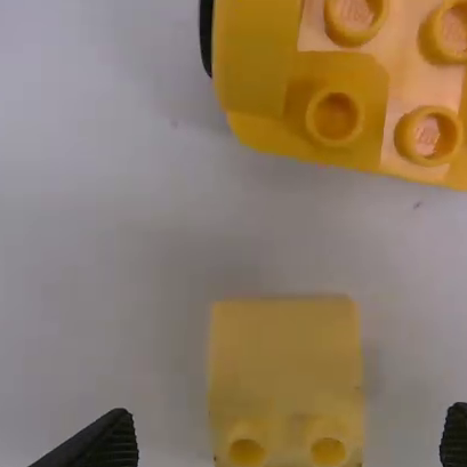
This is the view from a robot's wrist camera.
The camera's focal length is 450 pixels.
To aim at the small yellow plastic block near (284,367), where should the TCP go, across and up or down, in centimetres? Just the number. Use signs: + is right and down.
[-0.1, -2.0]

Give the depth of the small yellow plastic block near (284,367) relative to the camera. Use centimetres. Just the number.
8.2

